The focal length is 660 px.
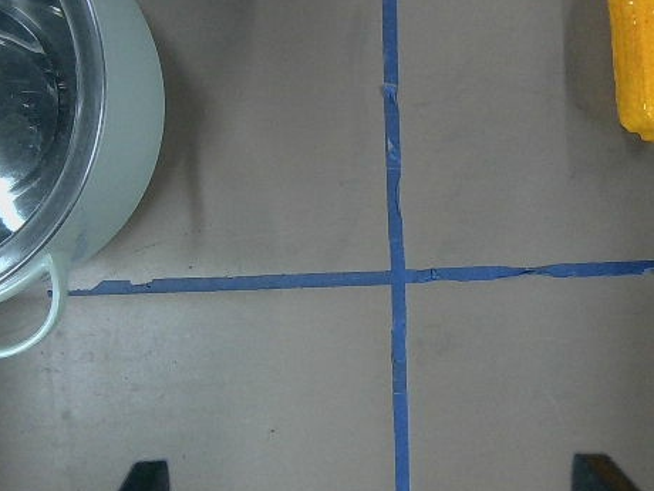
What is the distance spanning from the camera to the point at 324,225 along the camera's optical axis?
46.4 cm

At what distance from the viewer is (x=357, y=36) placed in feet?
1.474

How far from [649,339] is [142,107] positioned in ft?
1.248

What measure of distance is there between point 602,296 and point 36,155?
396 mm

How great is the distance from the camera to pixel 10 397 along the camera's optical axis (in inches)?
18.87

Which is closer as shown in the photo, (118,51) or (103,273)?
(118,51)

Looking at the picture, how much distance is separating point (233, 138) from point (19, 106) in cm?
13.9

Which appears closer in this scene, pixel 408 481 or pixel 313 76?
pixel 313 76

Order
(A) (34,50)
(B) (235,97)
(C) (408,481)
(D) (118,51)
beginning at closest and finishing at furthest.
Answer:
(D) (118,51) → (A) (34,50) → (B) (235,97) → (C) (408,481)

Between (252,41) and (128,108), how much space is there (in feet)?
0.397

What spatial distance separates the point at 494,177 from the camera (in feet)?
1.509

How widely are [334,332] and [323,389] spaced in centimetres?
4.3

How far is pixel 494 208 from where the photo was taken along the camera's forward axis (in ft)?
1.517

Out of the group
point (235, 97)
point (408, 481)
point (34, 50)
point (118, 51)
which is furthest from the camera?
point (408, 481)

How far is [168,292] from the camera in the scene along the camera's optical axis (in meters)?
0.470

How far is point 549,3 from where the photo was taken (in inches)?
17.56

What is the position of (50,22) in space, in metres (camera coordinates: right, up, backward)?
(-0.168, 0.136, -0.395)

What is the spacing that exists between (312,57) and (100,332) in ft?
0.809

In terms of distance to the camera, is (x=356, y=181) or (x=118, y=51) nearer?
(x=118, y=51)

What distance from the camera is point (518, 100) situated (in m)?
0.454

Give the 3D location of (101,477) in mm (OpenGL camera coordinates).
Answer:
(-166, -170, -486)

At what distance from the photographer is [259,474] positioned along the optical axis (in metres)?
0.485

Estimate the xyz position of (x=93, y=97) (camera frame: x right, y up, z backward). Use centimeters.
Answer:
(-11.7, 7.4, -32.7)
